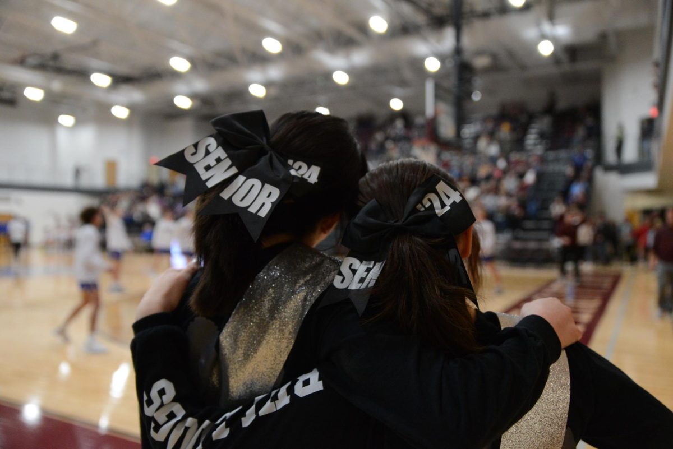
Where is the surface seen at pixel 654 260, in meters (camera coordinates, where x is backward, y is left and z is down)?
(-6.74, -4.32, 0.49)

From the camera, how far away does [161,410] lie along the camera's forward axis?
977 mm

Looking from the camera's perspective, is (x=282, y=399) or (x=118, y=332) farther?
(x=118, y=332)

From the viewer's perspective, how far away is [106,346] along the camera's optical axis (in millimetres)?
5121

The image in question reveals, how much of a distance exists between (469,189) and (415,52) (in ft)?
14.5

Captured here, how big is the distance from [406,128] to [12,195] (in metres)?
16.0

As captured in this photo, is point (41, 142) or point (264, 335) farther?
point (41, 142)

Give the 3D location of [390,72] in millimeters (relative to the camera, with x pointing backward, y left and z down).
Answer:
(-17891, -1931, -5499)

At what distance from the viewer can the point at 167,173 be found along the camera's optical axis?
2325 cm

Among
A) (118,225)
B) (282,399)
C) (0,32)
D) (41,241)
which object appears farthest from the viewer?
(41,241)

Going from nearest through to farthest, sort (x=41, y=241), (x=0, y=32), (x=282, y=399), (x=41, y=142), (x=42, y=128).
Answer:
(x=282, y=399), (x=0, y=32), (x=42, y=128), (x=41, y=142), (x=41, y=241)

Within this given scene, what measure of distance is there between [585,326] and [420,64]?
1272 cm

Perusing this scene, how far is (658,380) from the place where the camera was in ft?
12.0

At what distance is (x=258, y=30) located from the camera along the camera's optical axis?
13.9 m

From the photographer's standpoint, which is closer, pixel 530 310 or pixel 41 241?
pixel 530 310

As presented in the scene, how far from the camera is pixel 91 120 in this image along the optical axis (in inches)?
238

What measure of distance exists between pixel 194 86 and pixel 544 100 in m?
14.4

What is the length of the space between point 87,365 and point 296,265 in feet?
13.9

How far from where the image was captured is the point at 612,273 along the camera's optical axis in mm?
12070

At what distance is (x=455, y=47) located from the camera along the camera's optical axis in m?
9.45

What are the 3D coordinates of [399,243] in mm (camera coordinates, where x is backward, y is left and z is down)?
(-863, -110, 33)

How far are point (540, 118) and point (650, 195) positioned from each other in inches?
197

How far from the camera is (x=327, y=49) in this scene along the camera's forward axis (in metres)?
14.7
